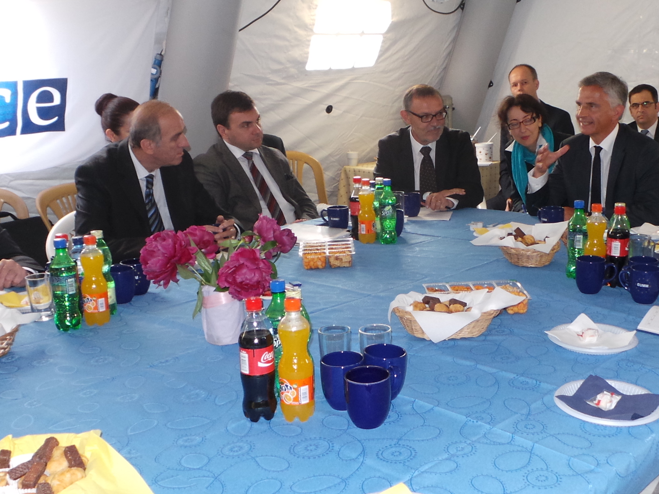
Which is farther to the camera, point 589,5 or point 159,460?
point 589,5

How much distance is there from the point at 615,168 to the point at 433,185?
116cm

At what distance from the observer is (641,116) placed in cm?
546

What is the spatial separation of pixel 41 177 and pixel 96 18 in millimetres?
1166

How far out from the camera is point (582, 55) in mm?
7105

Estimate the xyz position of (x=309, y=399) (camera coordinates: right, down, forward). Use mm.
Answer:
(-40, 325, 1567)

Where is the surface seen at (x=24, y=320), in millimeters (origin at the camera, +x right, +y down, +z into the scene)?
(-887, 217, 2250)

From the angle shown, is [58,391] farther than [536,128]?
No

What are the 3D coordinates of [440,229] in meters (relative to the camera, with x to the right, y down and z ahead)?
(0.54, -0.08, 3.47)

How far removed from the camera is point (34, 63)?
16.8 ft

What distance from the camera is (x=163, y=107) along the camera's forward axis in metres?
3.58

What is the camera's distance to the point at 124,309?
240cm

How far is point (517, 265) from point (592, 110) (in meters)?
1.55

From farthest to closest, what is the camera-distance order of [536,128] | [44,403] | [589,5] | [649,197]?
[589,5] > [536,128] > [649,197] > [44,403]

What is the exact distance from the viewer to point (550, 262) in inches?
111

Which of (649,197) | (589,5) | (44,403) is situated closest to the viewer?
(44,403)

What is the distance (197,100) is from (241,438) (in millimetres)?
4353

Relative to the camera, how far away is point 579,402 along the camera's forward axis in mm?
1596

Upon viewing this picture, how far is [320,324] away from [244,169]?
2285 mm

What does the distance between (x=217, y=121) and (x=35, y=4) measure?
65.5 inches

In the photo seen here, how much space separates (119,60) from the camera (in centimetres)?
547

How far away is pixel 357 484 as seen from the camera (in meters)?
1.33
